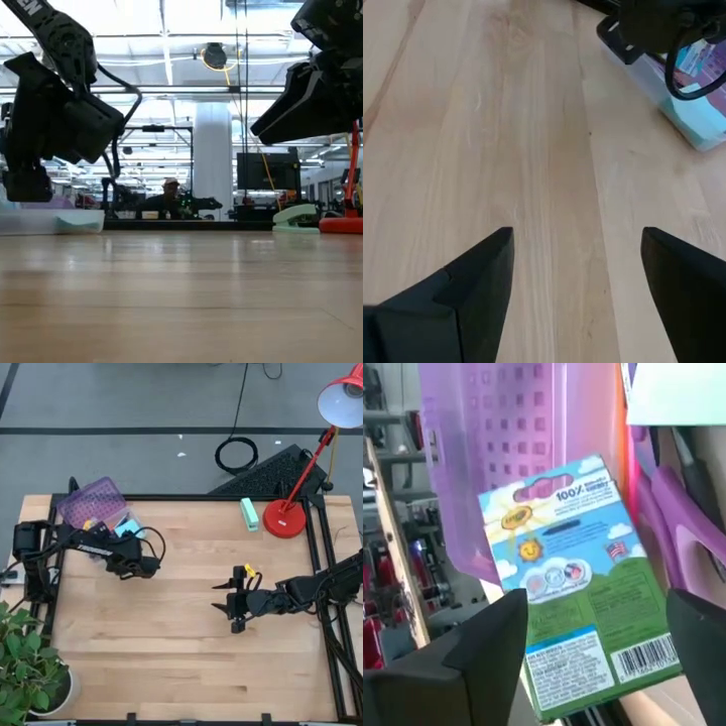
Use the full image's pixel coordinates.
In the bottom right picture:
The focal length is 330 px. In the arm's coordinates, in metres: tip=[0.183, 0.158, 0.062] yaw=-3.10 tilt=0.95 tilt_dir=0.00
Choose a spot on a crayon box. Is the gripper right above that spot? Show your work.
Crayon box: at (577, 581)
Going straight down, the gripper lands at: (722, 559)
Error right in the picture ≈ -0.034 m
Error up in the picture ≈ -0.009 m
Picture right, in the arm's axes = (cos(yaw), sin(yaw)) = (cos(-3.10), sin(-3.10)) = (-0.999, -0.042)
Picture up, in the arm's axes = (-sin(yaw), cos(yaw)) = (0.042, -0.999)
Move = error right × picture right + error up × picture up = -0.034 × (-0.999, -0.042) + (-0.009) × (0.042, -0.999) = (0.034, 0.010) m
New position = tip + move = (0.183, 0.158) + (0.034, 0.010) = (0.217, 0.168) m
Distance to move = √(0.034² + 0.010²) = 0.035 m
Lined up (within 0.02 m)? 0.035 ≥ 0.02, so no
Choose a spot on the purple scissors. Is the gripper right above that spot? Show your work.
Purple scissors: at (694, 542)
Going straight down, the gripper lands at: (722, 559)
Error right in the picture ≈ -0.006 m
Error up in the picture ≈ 0.009 m
Picture right, in the arm's axes = (cos(yaw), sin(yaw)) = (cos(-3.10), sin(-3.10)) = (-0.999, -0.042)
Picture up, in the arm's axes = (-sin(yaw), cos(yaw)) = (0.042, -0.999)
Move = error right × picture right + error up × picture up = -0.006 × (-0.999, -0.042) + 0.009 × (0.042, -0.999) = (0.006, -0.009) m
New position = tip + move = (0.183, 0.158) + (0.006, -0.009) = (0.189, 0.149) m
Distance to move = √(0.006² + (-0.009)²) = 0.011 m
Lined up (within 0.02 m)? 0.011 < 0.02, so yes
